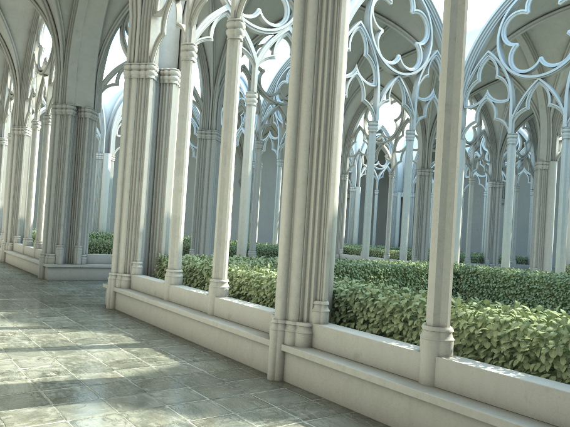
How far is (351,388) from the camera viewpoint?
464 cm

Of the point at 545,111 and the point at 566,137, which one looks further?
the point at 545,111

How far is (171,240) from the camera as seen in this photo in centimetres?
793

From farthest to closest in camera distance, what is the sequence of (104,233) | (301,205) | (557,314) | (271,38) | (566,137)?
(104,233)
(566,137)
(271,38)
(301,205)
(557,314)

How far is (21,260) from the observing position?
1471 centimetres

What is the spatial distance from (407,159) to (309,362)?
914 centimetres

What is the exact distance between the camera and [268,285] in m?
6.63

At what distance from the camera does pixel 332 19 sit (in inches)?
215

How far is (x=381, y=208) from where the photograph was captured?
37687mm

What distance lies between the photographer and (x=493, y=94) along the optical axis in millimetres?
22339

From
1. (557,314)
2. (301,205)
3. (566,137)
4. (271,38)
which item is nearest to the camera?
(557,314)

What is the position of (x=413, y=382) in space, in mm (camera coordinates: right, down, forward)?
(987, 1298, 4269)

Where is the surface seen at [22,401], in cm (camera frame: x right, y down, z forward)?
(-205, 147, 431)

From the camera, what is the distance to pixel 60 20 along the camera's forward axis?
1263 centimetres

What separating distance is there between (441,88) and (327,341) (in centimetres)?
245

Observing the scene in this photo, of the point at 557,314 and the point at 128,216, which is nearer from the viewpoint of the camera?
the point at 557,314

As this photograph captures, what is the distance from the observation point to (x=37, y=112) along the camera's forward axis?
15.4 m

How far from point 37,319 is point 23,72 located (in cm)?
1131

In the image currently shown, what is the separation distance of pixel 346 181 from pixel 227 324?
1858 centimetres

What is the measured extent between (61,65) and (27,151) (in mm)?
4823

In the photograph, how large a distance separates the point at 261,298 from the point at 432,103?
15.3m

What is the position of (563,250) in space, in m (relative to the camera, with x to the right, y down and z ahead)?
(5.97, 0.80, 11.99)

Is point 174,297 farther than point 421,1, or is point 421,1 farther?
point 421,1
